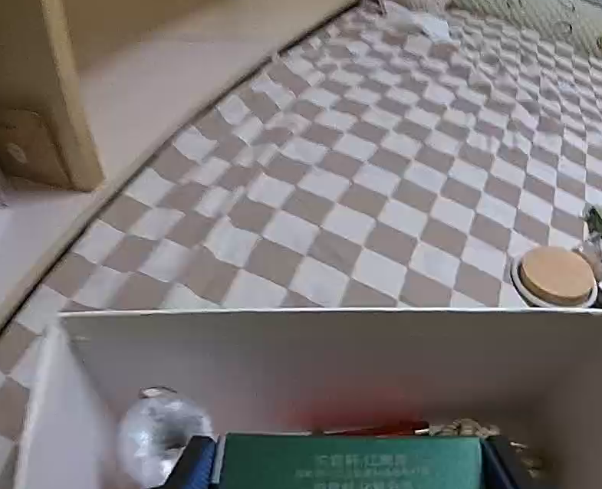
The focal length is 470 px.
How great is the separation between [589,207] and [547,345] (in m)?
0.347

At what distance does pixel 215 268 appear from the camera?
13.75 inches

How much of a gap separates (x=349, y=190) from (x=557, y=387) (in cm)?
26.2

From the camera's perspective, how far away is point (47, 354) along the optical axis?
16.0cm

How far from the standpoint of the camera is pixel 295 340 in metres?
0.192

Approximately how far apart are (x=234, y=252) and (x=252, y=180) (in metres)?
0.093

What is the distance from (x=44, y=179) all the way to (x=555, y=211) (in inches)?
19.87

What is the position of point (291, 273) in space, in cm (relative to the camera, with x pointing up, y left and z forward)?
(-2.1, 0.7, 35.4)

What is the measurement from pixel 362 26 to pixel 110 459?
0.760 metres

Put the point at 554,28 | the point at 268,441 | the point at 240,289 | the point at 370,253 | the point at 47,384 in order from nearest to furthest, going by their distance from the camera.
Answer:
the point at 268,441
the point at 47,384
the point at 240,289
the point at 370,253
the point at 554,28

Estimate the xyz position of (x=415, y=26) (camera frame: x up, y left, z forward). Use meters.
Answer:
(0.400, -0.192, 0.769)

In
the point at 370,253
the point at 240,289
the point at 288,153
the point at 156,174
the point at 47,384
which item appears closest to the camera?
the point at 47,384

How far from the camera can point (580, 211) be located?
459mm

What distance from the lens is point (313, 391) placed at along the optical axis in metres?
0.219

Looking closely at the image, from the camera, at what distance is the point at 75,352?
0.604 feet

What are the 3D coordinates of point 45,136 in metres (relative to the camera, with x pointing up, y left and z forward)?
(0.095, 0.207, 0.339)

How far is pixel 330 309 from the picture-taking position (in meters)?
0.182

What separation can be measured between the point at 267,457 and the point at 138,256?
284mm

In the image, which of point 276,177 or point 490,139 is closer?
point 276,177

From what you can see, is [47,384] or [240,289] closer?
[47,384]

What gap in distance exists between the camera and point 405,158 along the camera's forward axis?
0.484m

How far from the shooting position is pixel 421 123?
54.0 centimetres

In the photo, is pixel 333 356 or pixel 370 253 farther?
pixel 370 253
